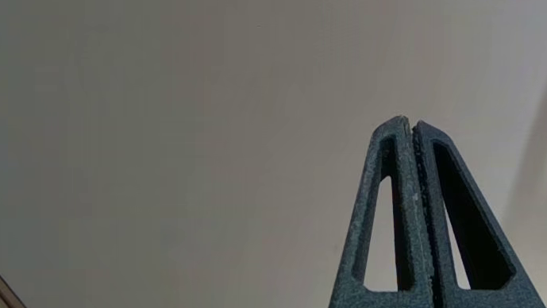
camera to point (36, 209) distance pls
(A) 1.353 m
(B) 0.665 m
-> (B) 0.665 m
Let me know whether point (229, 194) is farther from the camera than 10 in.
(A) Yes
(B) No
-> (A) Yes
